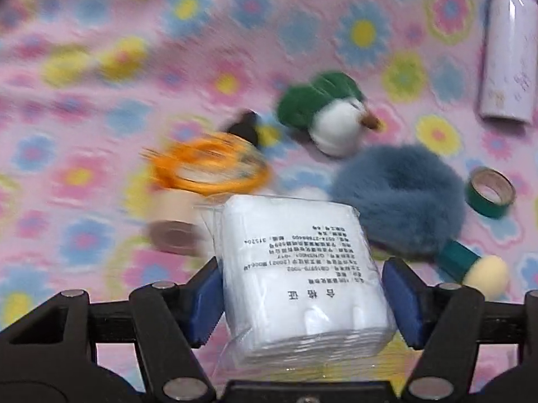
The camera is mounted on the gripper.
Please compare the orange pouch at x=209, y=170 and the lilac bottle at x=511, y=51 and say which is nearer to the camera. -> the orange pouch
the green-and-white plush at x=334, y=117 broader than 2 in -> yes
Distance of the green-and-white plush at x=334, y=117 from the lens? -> 34.5 cm
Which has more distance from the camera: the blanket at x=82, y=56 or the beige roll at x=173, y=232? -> the blanket
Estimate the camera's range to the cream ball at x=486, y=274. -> 26.4 cm
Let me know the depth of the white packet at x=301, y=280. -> 12.0 cm
